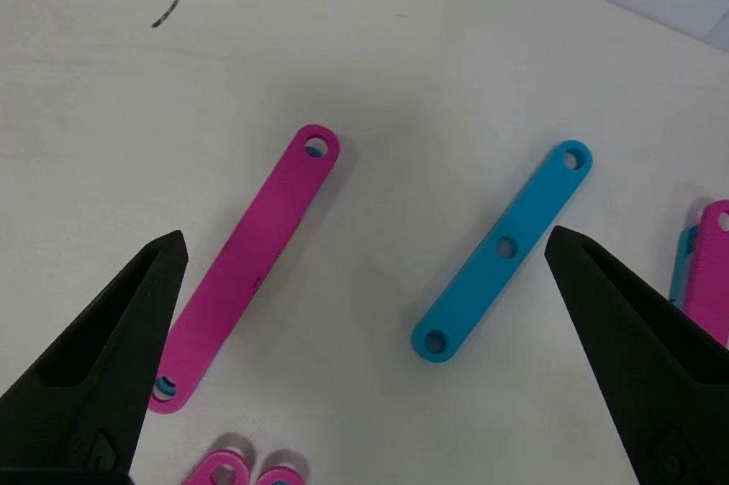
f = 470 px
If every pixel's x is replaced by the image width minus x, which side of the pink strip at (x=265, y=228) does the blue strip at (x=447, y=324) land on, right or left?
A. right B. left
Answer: B.
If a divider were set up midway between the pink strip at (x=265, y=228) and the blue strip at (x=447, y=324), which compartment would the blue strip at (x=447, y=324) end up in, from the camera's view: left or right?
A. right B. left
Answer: A.
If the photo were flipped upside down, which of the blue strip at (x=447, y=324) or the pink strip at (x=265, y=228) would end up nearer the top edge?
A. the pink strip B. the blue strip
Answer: B.
